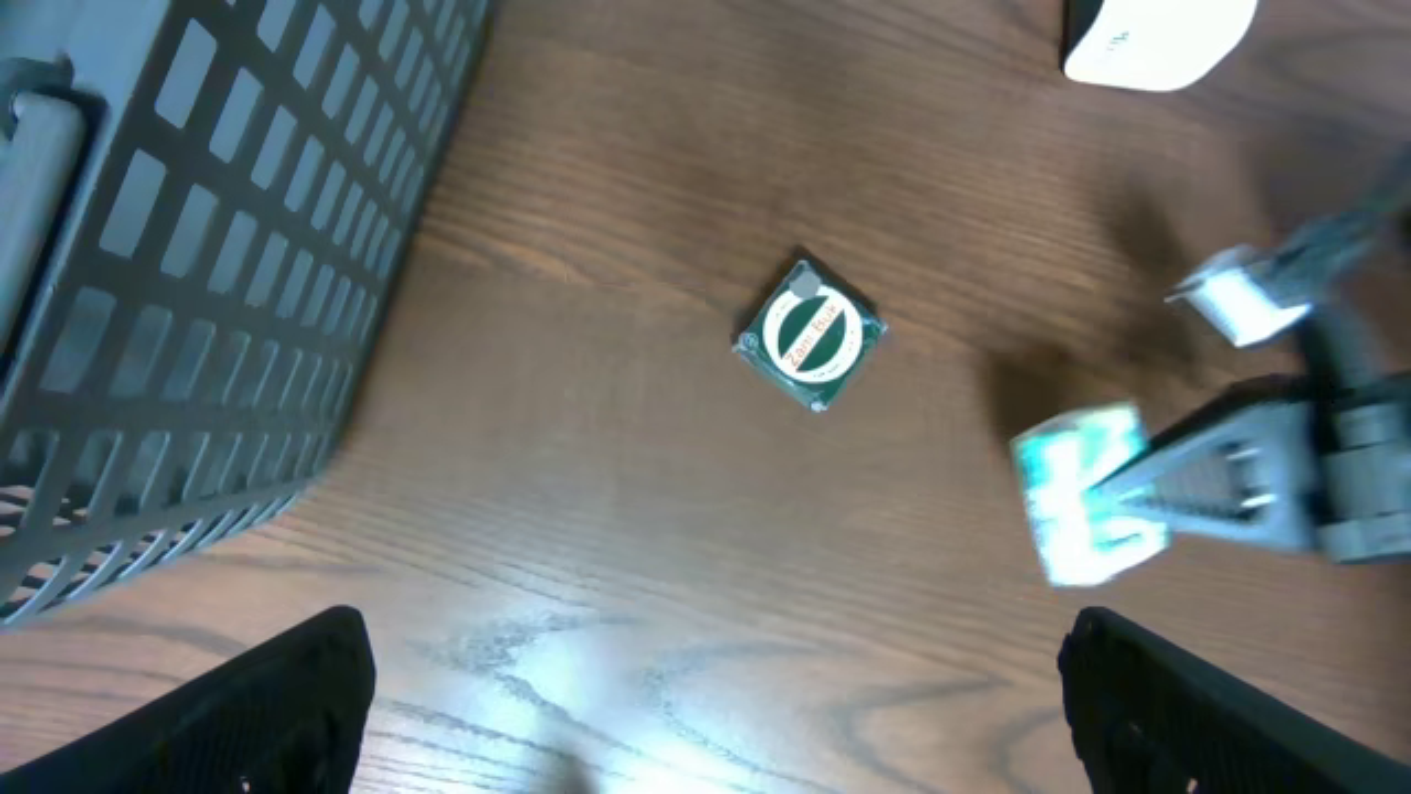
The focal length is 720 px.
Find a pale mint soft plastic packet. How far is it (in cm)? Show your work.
Location: (1090, 541)
Edges: (1070, 413), (1112, 577)
Size in the image = sqrt((1112 - 1070)^2 + (577 - 413)^2) = 169 px
Actual size ≈ 8.3 cm
Distance = focal length * actual size / size in the image = 720 * 8.3 / 169 = 35.4 cm
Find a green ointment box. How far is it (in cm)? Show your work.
Location: (816, 331)
Edges: (774, 383), (846, 288)
Size in the image = sqrt((846 - 774)^2 + (383 - 288)^2) = 119 px
Actual size ≈ 6.8 cm
Distance = focal length * actual size / size in the image = 720 * 6.8 / 119 = 41.1 cm
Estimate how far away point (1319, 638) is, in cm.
43.9
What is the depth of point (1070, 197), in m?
0.45
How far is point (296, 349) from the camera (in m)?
0.29
